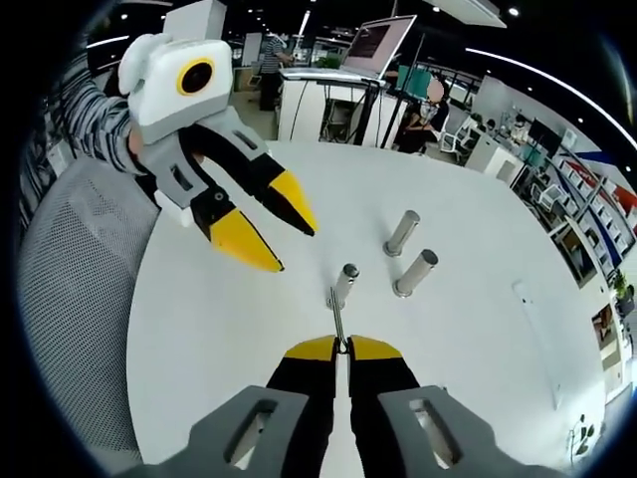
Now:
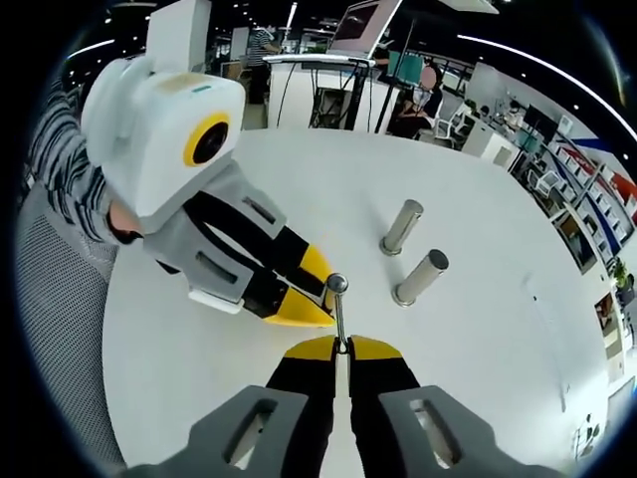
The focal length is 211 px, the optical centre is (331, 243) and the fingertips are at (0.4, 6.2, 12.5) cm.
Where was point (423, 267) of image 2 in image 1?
[418, 264]
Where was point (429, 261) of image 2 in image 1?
[422, 258]
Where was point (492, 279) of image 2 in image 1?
[482, 280]
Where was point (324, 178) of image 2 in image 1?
[336, 189]
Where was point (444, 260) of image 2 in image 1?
[434, 257]
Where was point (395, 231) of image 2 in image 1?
[397, 236]
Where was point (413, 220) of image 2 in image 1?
[412, 227]
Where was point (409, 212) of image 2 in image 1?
[409, 221]
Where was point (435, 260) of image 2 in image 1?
[427, 257]
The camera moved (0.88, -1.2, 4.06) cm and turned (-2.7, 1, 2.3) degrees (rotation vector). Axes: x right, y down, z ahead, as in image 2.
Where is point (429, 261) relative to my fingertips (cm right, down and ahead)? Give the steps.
In image 1: (422, 258)
Lens distortion: small
With the camera's turn undone = (422, 258) rotated by (2.7, -1, -2.3) degrees = (418, 244)
Parallax in y = 244 − 261 = -17 px
Pixels from centre = 244 − 243 = 1 px
Depth = (focal length × move down − pixels from centre × move ahead) / parallax = (211 × (-1.2) − 1 × 4.06) / (-17) = (-253.2 − 4.06) / (-17) = -257.26 / (-17) = 15.1 cm
Right of the camera ≈ 7.6 cm
Down from the camera ≈ 1.4 cm
Offset = (right, down, depth) − fingertips = (7.6, 1.4, 15.1) − (0.4, 6.2, 12.5) = (7.2, -4.8, 2.6) cm
Between the fingers? no
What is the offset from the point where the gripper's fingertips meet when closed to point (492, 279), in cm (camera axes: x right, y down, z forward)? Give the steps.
In image 1: (482, 280)
Lens distortion: too large to triangulate
Depth ≈ 23.1 cm
Right of the camera ≈ 22.6 cm
Down from the camera ≈ 5.0 cm
Offset = (right, down, depth) − fingertips = (22.6, 5.0, 23.1) − (0.4, 6.2, 12.5) = (22.2, -1.2, 10.6) cm
Between the fingers? no
